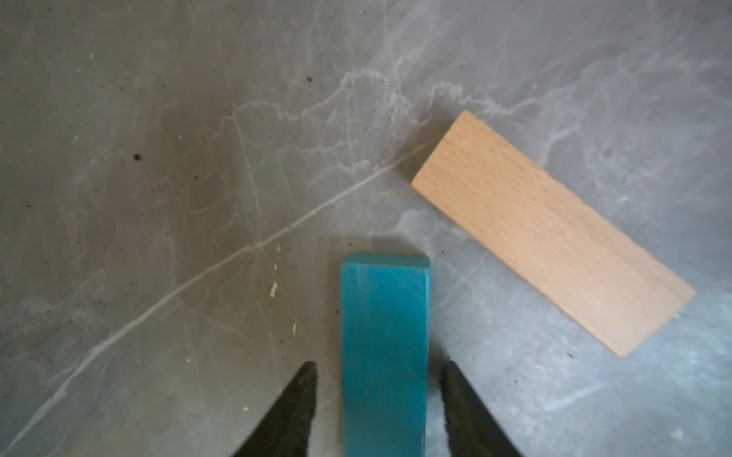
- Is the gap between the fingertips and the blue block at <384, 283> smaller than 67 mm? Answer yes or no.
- Yes.
